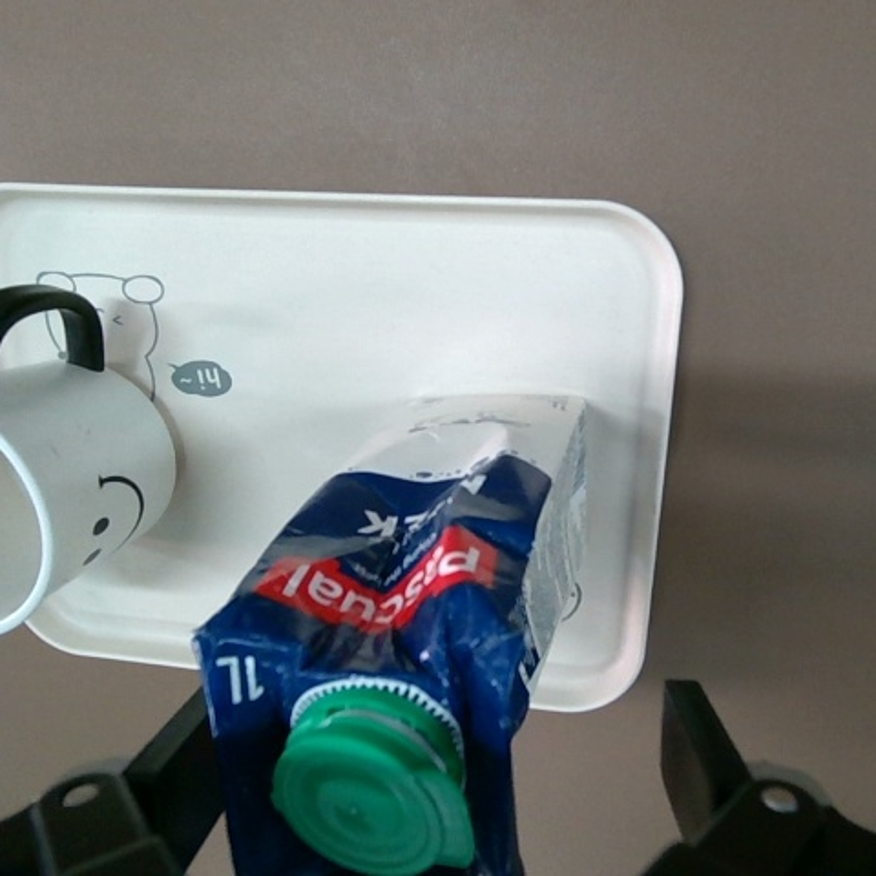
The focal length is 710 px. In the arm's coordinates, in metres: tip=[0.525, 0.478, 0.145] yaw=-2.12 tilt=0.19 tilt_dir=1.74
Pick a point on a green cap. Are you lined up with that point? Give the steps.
Green cap: at (367, 783)
Spot straight below the gripper: (527, 499)
Gap right in the image ≈ -0.004 m
Gap up in the image ≈ 0.020 m (measured parallel to the ground, though from here the point appears below the landing spot)
Image right, in the arm's axes = (cos(yaw), sin(yaw)) = (cos(-2.12), sin(-2.12)) = (-0.522, -0.853)
Image up, in the arm's axes = (-sin(yaw), cos(yaw)) = (0.853, -0.522)
Move = gap right * image right + gap up * image up = -0.004 * (-0.522, -0.853) + 0.020 * (0.853, -0.522) = (0.019, -0.007) m
Target = tip + move = (0.525, 0.478) + (0.019, -0.007) = (0.544, 0.471) m
Length of the move = sqrt(0.019^2 + (-0.007)^2) = 0.02025 m
Lined up (within 0.02 m)? 0.02025 >= 0.02, so no
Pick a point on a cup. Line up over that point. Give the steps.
Cup: at (48, 469)
Spot straight below the gripper: (527, 499)
Gap right in the image ≈ -0.157 m
Gap up in the image ≈ 0.031 m
Image right, in the arm's axes = (cos(yaw), sin(yaw)) = (cos(-2.12), sin(-2.12)) = (-0.522, -0.853)
Image up, in the arm's axes = (-sin(yaw), cos(yaw)) = (0.853, -0.522)
Move = gap right * image right + gap up * image up = -0.157 * (-0.522, -0.853) + 0.031 * (0.853, -0.522) = (0.108, 0.118) m
Target = tip + move = (0.525, 0.478) + (0.108, 0.118) = (0.633, 0.596) m
Length of the move = sqrt(0.108^2 + 0.118^2) = 0.160 m
Already lined up (within 0.02 m)? 0.160 >= 0.02, so no
